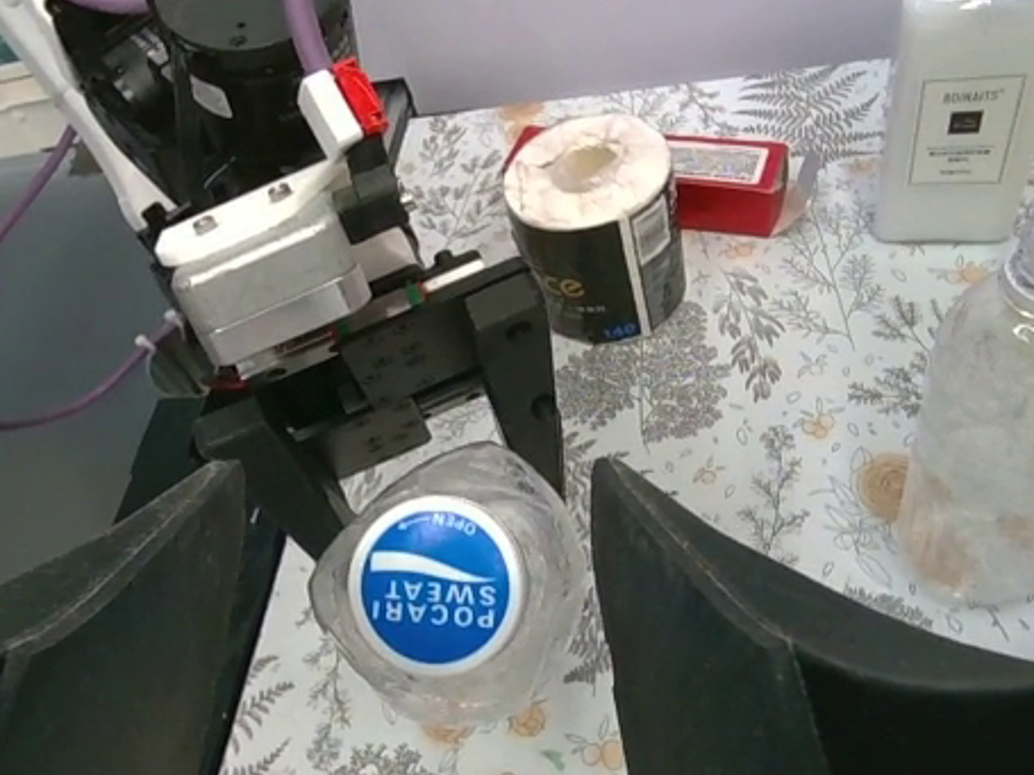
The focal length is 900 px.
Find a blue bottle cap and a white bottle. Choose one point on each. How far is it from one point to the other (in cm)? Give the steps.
Blue bottle cap: at (435, 582), depth: about 14.3 cm
White bottle: at (985, 12), depth: about 42.8 cm
Difference across the image: about 34.0 cm
Depth difference = 42.8 - 14.3 = 28.5 cm
Straight-line distance = sqrt(difference across the image^2 + depth difference^2) = sqrt(34.0^2 + 28.5^2) = 44.4 cm
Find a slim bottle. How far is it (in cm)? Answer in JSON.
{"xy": [1030, 394], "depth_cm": 29.5}
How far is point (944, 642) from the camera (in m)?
0.077
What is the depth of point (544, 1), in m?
0.728
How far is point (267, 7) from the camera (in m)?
0.249
